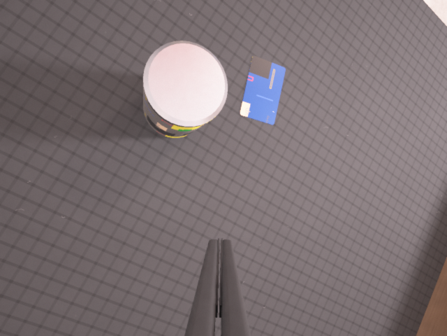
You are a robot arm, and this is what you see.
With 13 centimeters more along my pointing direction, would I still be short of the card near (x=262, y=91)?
yes

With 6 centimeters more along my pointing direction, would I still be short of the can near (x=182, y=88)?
yes

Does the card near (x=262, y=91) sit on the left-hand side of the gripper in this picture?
no

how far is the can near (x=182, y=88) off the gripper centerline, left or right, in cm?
Should be 3.4 centimeters to the left.

